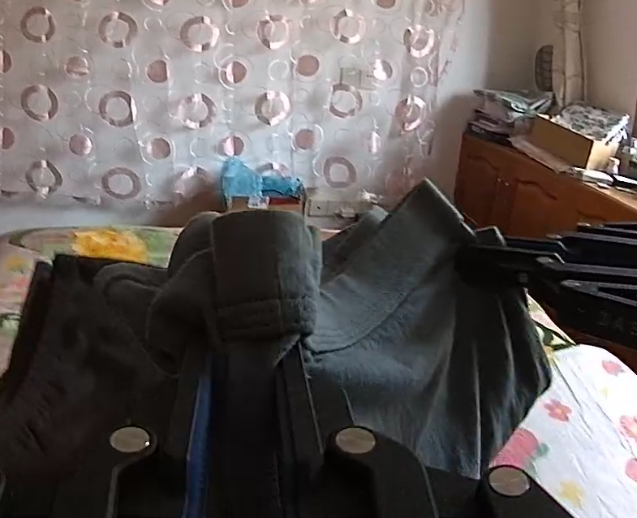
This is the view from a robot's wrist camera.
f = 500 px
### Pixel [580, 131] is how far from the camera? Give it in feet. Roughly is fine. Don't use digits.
Six feet

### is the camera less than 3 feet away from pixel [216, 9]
No

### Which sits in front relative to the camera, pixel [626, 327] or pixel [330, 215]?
Pixel [626, 327]

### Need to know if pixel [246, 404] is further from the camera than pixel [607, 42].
No

